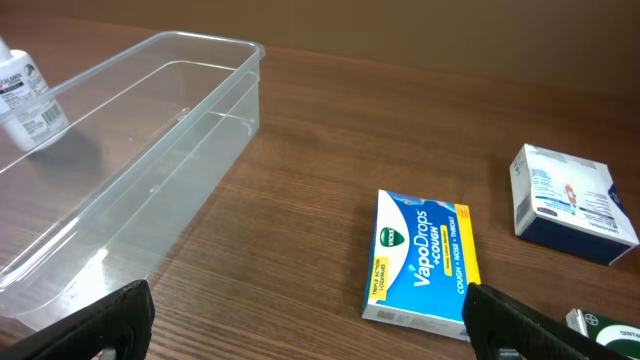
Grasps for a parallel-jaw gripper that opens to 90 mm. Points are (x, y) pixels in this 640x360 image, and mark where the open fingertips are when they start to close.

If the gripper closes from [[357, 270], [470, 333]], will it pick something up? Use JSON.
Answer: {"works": true}

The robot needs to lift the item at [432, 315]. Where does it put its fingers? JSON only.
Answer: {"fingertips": [[362, 253], [474, 291]]}

